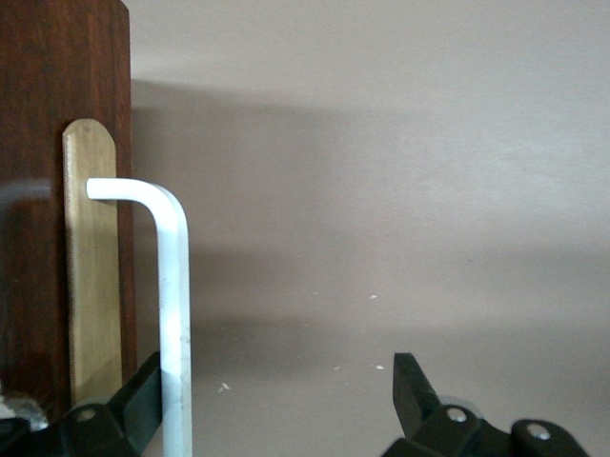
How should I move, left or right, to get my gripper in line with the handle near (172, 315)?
left

